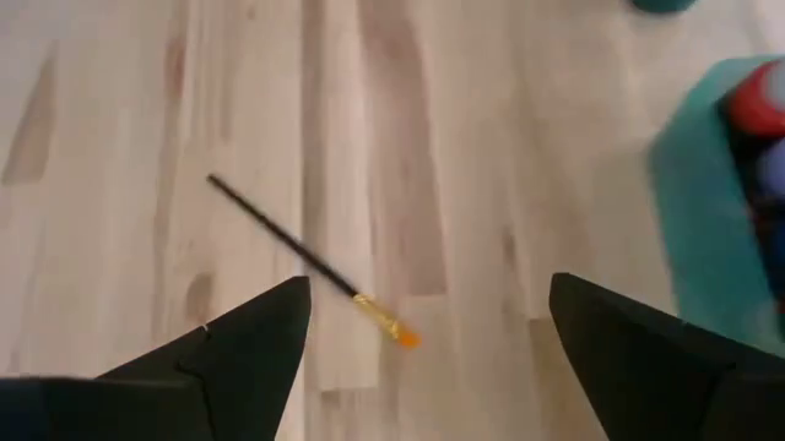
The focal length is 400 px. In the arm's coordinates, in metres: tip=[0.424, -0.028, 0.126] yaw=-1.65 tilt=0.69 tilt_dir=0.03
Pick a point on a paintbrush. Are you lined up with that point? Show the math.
Paintbrush: pixel (401, 335)
Where the gripper would land, going straight down: (438, 324)
Offset right in the image ~ -0.022 m
Offset up in the image ~ -0.007 m
Image right, in the arm's axes = (cos(yaw), sin(yaw)) = (cos(-1.65), sin(-1.65)) = (-0.079, -0.997)
Image up, in the arm's axes = (-sin(yaw), cos(yaw)) = (0.997, -0.079)
Move = offset right * image right + offset up * image up = -0.022 * (-0.079, -0.997) + (-0.007) * (0.997, -0.079) = (-0.005, 0.022) m
New position = tip + move = (0.424, -0.028) + (-0.005, 0.022) = (0.419, -0.006) m
Distance to move = sqrt((-0.005)**2 + 0.022**2) = 0.023 m
Lined up (within 0.02 m)? 0.023 >= 0.02, so no
